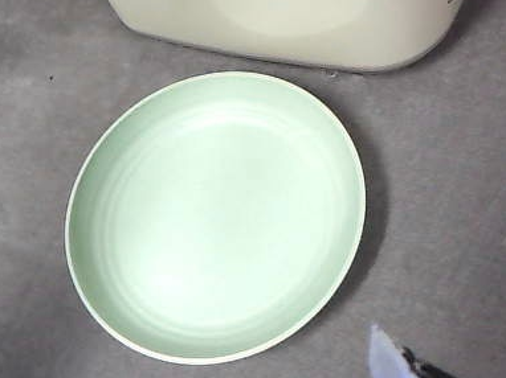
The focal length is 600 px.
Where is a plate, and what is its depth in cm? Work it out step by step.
Pixel: (215, 218)
Opposite edges: (105, 329), (327, 107)
Apparent size = sqrt((327 - 105)^2 + (329 - 107)^2) = 314 px
Physical size: about 19.6 cm
Distance from the camera = focal length * physical size / apparent size = 600 * 19.6 / 314 = 37.5 cm
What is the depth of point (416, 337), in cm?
33.5
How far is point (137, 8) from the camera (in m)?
0.41
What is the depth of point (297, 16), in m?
0.35
